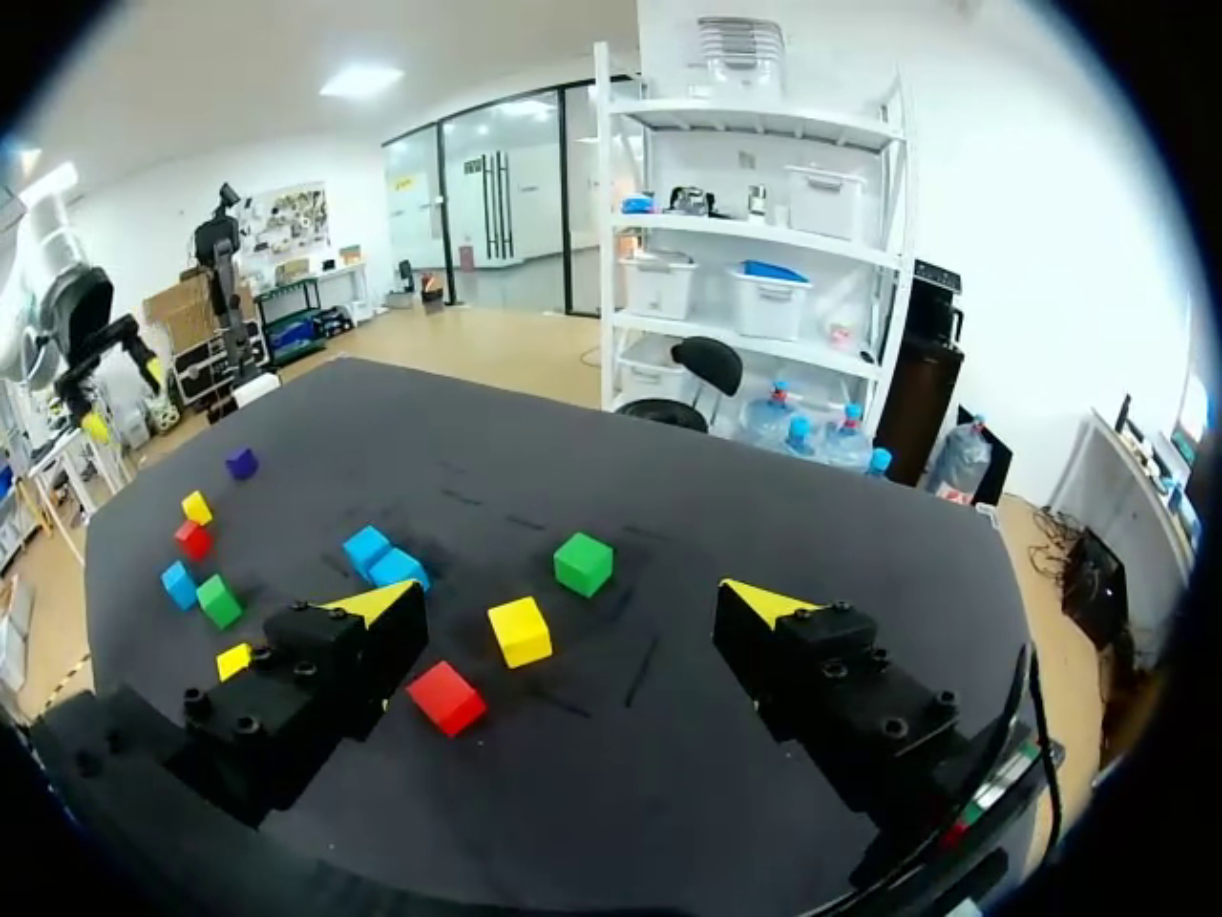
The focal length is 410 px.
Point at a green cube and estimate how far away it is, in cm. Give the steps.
Position in the image: (583, 558)
Edge pixels: (558, 552), (607, 577)
Size in pixels = √((607 - 558)² + (577 - 552)²) = 55 px
Real size ≈ 3.9 cm
Distance = focal length × real size / size in pixels = 410 × 3.9 / 55 = 29.1 cm
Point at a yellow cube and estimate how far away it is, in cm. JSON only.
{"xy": [520, 625], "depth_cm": 22.2}
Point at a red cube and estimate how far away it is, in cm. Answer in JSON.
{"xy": [440, 692], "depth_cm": 18.1}
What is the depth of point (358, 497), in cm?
36.6
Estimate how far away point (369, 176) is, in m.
3.33
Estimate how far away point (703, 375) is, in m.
1.23
